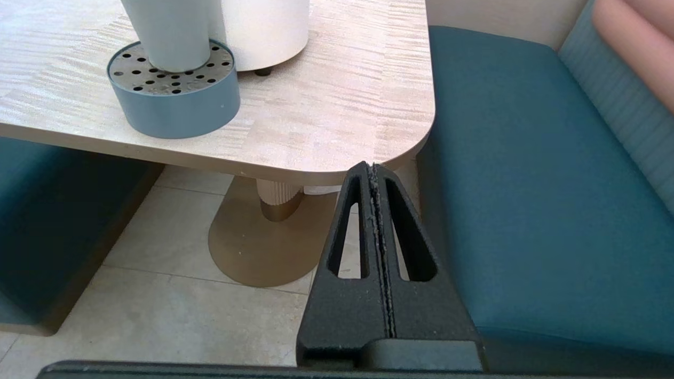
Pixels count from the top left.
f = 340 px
* **less depth (pixel (41, 205) vs the cup at (172, 29)):** The cup at (172, 29).
* **pixel (621, 81) depth value:** 98.2 cm.
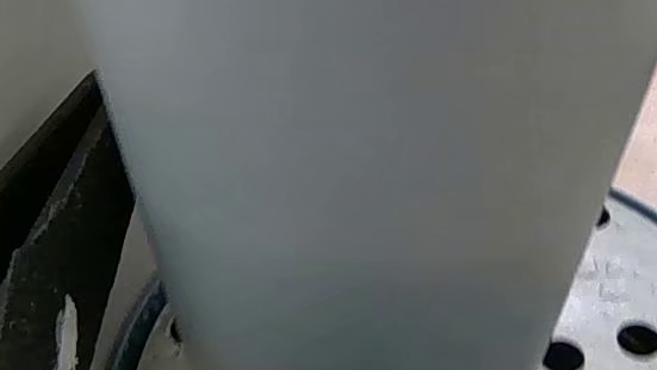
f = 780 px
* **pixel (416, 245) depth value:** 8.7 cm.
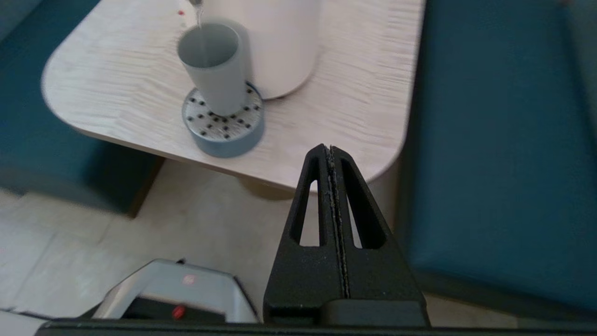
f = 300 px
* **pixel (301, 77) depth value:** 49.1 cm.
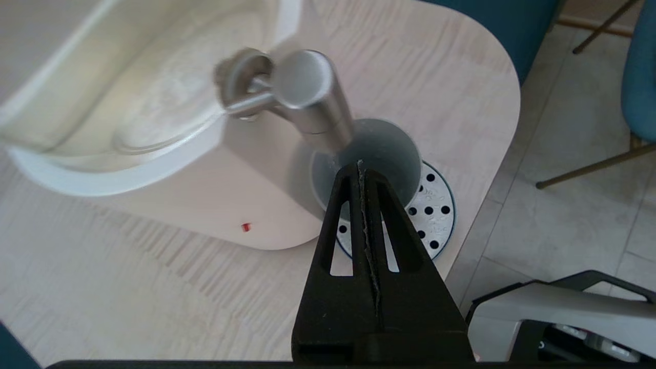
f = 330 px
* **the round drip tray at (435, 215) depth value:** 32.6 cm.
